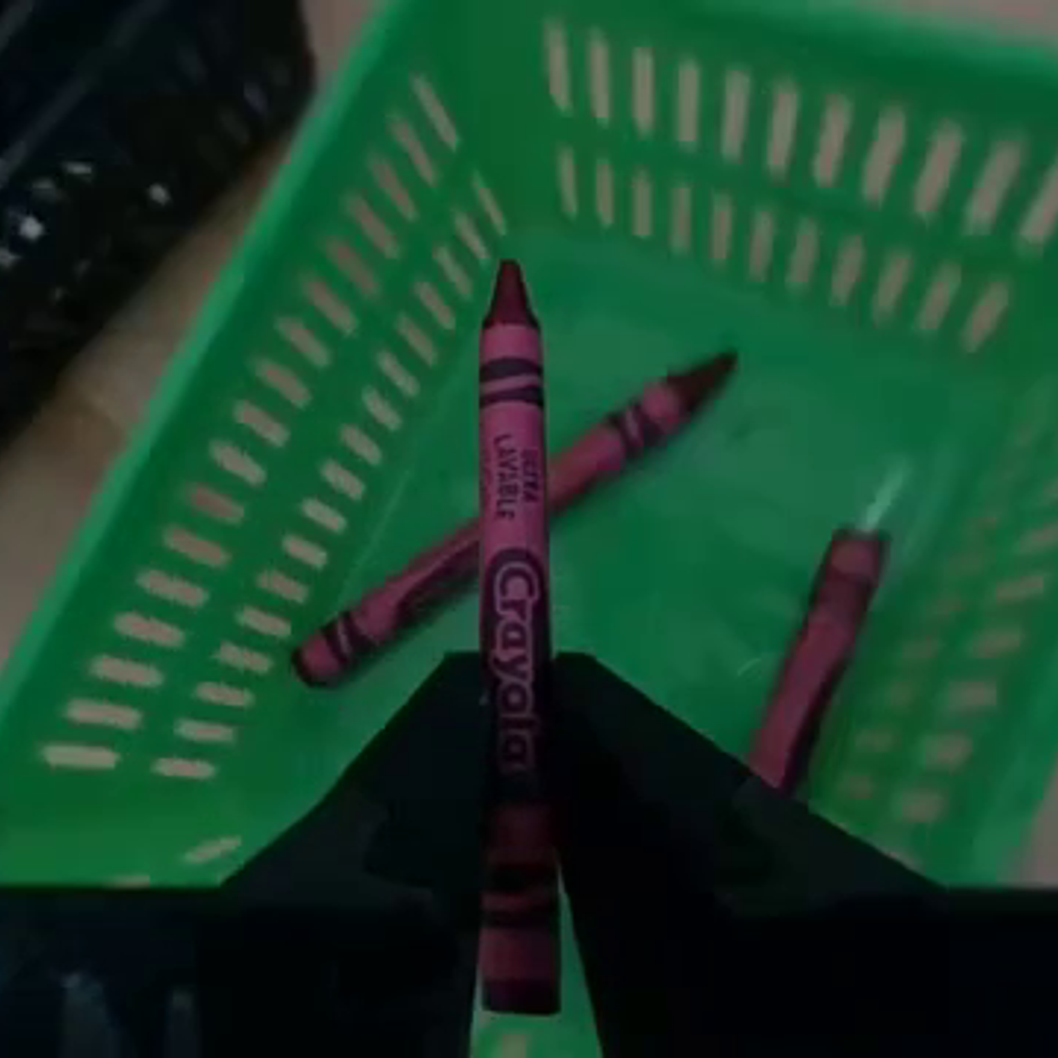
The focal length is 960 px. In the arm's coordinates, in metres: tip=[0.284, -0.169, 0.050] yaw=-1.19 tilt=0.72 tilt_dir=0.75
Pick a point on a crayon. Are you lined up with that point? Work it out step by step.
Crayon: at (368, 627)
Going straight down, the gripper lands at: (598, 746)
Gap right in the picture ≈ -0.036 m
Gap up in the picture ≈ 0.020 m
Picture right, in the arm's axes = (cos(yaw), sin(yaw)) = (cos(-1.19), sin(-1.19)) = (0.372, -0.928)
Picture up, in the arm's axes = (-sin(yaw), cos(yaw)) = (0.928, 0.372)
Move = gap right * picture right + gap up * picture up = -0.036 * (0.372, -0.928) + 0.020 * (0.928, 0.372) = (0.005, 0.041) m
Target = tip + move = (0.284, -0.169) + (0.005, 0.041) = (0.289, -0.128) m
Distance to move = sqrt(0.005^2 + 0.041^2) = 0.041 m
Lined up (within 0.02 m)? 0.041 >= 0.02, so no
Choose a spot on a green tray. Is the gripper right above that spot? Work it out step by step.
Green tray: at (971, 221)
Going straight down, the gripper lands at: (598, 746)
Gap right in the picture ≈ 0.060 m
Gap up in the picture ≈ 0.064 m
Picture right, in the arm's axes = (cos(yaw), sin(yaw)) = (cos(-1.19), sin(-1.19)) = (0.372, -0.928)
Picture up, in the arm's axes = (-sin(yaw), cos(yaw)) = (0.928, 0.372)
Move = gap right * picture right + gap up * picture up = 0.060 * (0.372, -0.928) + 0.064 * (0.928, 0.372) = (0.082, -0.032) m
Target = tip + move = (0.284, -0.169) + (0.082, -0.032) = (0.366, -0.201) m
Distance to move = sqrt(0.082^2 + (-0.032)^2) = 0.088 m
Lined up (within 0.02 m)? 0.088 >= 0.02, so no
